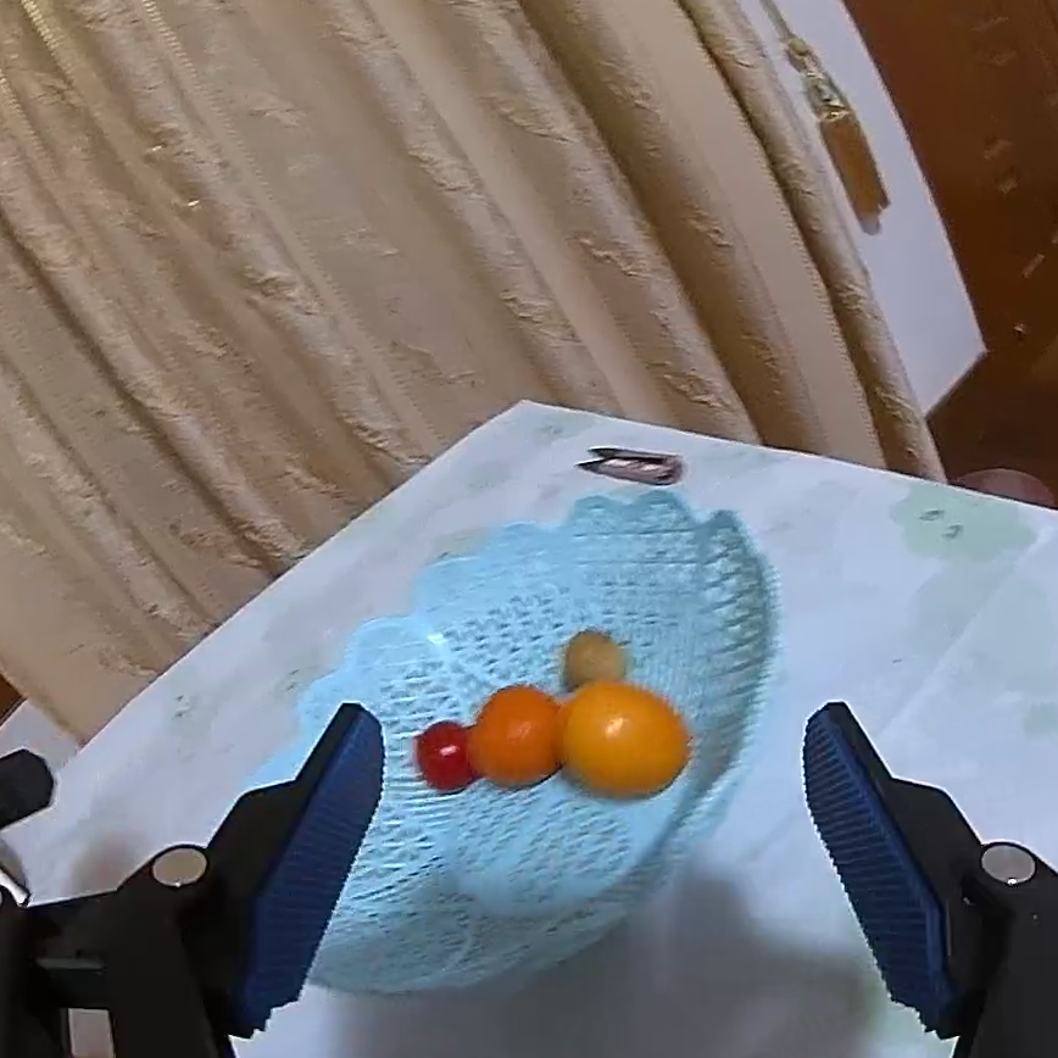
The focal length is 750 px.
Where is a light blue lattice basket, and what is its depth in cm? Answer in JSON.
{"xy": [475, 885], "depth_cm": 24.7}
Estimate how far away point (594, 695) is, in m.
0.248
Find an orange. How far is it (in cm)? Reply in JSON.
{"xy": [625, 741], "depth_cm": 23.5}
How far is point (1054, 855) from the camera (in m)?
0.151
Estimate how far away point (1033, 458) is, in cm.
133.0
